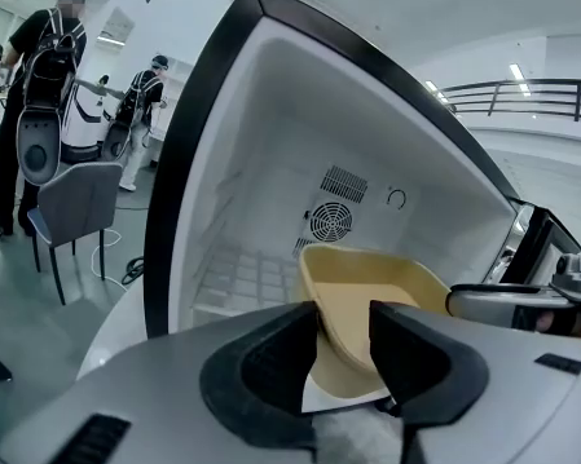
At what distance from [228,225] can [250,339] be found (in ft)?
0.924

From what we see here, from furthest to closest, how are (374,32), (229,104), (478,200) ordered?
(374,32) → (478,200) → (229,104)

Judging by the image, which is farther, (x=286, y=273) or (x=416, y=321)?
(x=286, y=273)

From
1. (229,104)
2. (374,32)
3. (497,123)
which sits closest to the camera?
(229,104)

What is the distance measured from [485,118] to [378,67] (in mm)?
3228

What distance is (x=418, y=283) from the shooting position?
0.616 ft

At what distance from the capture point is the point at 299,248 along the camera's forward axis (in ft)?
1.254

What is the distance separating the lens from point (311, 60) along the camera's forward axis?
9.4cm

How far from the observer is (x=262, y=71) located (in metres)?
0.109

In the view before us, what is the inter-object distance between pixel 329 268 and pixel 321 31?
0.175 metres

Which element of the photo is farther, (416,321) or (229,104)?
(229,104)

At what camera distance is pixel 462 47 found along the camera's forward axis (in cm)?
170.3

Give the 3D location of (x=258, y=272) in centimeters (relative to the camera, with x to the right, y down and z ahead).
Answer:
(-4.8, 5.9, 29.7)

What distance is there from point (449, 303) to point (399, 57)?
18.318ft

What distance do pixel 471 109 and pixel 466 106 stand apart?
114 millimetres

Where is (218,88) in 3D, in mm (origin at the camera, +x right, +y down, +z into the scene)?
(-45, -77, 94)

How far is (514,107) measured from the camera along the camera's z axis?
1.173 m

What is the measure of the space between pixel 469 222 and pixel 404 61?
5305 millimetres

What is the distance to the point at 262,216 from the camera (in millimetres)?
349

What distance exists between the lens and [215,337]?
7.7cm

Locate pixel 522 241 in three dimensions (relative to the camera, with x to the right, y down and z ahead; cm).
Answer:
(32.3, 2.7, 15.9)

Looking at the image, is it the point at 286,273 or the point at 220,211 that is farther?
the point at 286,273

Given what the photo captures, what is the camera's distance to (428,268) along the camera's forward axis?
0.990 feet
